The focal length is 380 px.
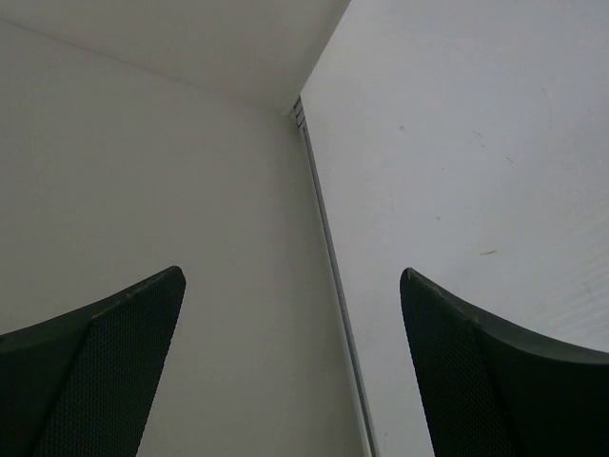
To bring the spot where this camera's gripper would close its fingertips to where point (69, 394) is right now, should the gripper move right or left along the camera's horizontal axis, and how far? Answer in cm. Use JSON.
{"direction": "left", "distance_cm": 4.3}

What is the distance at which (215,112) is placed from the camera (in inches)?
24.39

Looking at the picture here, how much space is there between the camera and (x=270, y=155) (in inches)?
24.41

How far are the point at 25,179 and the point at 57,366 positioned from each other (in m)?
0.417

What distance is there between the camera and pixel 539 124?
0.247 meters

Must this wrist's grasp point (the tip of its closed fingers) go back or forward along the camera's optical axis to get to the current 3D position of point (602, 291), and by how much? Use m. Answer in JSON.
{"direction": "forward", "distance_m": 0.048}

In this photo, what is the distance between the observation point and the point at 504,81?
0.277 meters

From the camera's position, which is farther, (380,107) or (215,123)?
(215,123)

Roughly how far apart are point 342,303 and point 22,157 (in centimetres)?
39.7

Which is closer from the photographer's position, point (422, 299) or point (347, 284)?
point (422, 299)

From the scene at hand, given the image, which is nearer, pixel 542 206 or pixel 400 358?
pixel 542 206

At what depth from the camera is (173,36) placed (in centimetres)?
56.6

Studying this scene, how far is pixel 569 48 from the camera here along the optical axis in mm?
239

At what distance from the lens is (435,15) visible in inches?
14.24

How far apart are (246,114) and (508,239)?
0.517 meters

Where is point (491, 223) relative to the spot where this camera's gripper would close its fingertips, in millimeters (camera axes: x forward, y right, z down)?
(116, 140, -23)

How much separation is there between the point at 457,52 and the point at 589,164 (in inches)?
6.51

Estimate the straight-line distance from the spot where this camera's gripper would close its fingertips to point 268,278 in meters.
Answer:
0.323

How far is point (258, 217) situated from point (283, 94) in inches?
10.88

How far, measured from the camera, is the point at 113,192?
43.8cm

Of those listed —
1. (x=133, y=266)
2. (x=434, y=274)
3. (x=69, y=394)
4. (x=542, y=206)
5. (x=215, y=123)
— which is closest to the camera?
(x=69, y=394)

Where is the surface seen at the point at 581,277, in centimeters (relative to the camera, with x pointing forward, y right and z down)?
(20.8, 15.6, 2.6)

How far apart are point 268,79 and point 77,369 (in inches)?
25.21

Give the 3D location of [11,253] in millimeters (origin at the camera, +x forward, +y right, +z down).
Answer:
(347, -275, 20)

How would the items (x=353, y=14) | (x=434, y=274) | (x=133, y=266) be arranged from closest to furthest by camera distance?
1. (x=434, y=274)
2. (x=133, y=266)
3. (x=353, y=14)

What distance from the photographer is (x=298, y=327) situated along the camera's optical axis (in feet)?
1.452

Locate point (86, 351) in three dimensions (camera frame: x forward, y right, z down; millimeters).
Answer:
(83, -49, 27)
